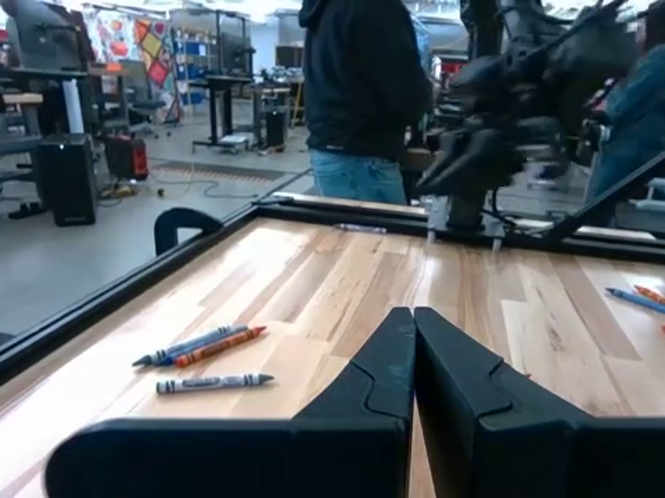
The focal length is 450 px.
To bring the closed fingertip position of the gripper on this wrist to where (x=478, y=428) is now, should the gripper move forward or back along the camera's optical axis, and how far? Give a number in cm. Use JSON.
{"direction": "back", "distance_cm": 4.9}

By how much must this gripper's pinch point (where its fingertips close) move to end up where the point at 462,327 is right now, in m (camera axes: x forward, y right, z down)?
(0.369, 0.121, 0.065)

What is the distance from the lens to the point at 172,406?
0.358 metres

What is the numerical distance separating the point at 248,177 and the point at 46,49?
205.1cm

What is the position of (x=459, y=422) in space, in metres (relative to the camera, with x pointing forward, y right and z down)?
(0.067, 0.020, 0.027)

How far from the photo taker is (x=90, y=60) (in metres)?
4.561

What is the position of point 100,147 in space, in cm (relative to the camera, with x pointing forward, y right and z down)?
(472.3, -231.5, -102.2)

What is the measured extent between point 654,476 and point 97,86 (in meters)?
5.562

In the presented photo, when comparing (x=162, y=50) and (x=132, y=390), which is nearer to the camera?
(x=132, y=390)

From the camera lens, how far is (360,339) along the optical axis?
1.486 feet

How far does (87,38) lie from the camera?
4.482 m

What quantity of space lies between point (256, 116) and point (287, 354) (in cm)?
545.9

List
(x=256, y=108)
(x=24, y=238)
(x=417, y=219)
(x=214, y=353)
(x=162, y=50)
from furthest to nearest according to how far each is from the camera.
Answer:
1. (x=256, y=108)
2. (x=162, y=50)
3. (x=24, y=238)
4. (x=417, y=219)
5. (x=214, y=353)

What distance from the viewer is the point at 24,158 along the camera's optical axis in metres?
3.997

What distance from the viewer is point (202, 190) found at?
4607 mm

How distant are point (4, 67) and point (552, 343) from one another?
4.603 m

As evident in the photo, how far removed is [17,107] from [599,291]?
4.355 metres

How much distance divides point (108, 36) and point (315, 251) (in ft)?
16.428

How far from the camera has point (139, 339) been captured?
1.455 ft

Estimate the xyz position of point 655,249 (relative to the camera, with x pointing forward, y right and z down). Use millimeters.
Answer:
(686, 532, 1)

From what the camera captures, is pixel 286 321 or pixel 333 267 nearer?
pixel 286 321

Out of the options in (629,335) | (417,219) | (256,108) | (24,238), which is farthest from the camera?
(256,108)

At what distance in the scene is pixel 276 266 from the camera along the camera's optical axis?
2.035 ft

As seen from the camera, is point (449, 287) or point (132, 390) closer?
point (132, 390)

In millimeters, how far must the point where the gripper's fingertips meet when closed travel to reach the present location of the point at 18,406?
368

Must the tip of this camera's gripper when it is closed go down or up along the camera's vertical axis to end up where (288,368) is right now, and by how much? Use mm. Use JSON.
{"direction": "down", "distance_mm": 87}

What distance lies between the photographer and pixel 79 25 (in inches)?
169.07
